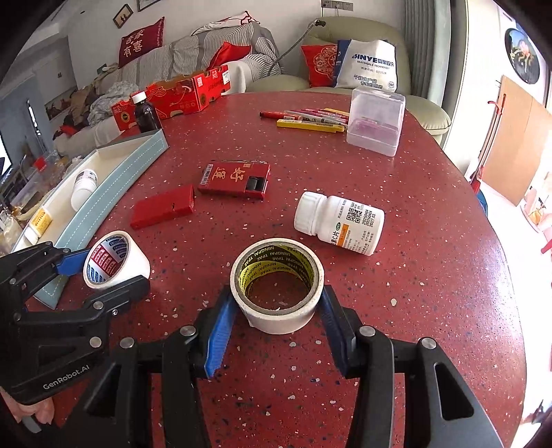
The dark bottle at (146,115) is how far from the camera? [metres] Return JSON.
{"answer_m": 0.270}
Can you estimate how wide the white bottle at (344,223) actually is? [metres] Return JSON.
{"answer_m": 0.030}
I want to know how far the red box at (242,177) is from the camera. [metres] Return JSON.
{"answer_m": 0.186}
